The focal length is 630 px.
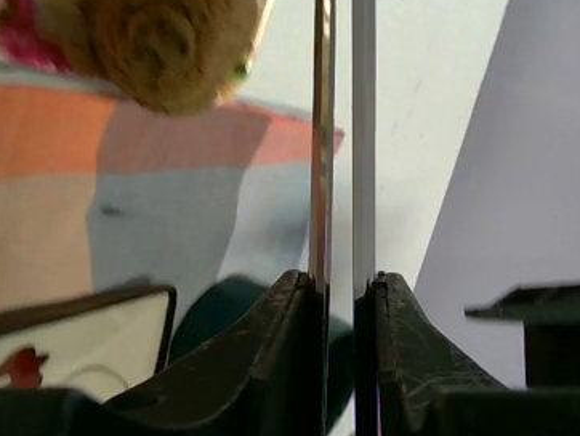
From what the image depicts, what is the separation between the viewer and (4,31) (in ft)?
0.70

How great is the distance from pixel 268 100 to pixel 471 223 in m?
0.45

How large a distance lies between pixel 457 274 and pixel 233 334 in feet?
2.23

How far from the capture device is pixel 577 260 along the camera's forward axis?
0.67m

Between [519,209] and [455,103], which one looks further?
[519,209]

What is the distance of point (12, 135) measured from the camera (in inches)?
9.14

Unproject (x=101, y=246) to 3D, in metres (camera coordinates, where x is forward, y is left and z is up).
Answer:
(0.289, 0.082, -0.012)

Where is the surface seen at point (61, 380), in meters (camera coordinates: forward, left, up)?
(0.292, 0.100, -0.072)

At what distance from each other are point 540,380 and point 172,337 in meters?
0.21

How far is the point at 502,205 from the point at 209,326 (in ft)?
1.51

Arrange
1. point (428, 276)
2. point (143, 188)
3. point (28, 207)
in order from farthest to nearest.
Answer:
point (428, 276) > point (143, 188) > point (28, 207)

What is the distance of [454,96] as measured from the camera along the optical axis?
587 mm

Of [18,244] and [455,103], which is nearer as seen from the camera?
[18,244]

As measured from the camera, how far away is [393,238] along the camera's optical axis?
59.8cm

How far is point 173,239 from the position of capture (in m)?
0.33

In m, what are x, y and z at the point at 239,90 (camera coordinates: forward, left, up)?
(0.329, 0.025, 0.066)

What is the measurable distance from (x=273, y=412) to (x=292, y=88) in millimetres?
303

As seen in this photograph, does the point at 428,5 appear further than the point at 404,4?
Yes

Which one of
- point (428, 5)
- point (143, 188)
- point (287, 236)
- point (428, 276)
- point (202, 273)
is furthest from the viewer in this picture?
point (428, 276)

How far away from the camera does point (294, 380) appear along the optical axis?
101 millimetres

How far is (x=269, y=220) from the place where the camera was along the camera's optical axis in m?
0.40

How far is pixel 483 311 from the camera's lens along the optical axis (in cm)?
31.3

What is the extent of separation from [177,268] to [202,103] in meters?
0.13
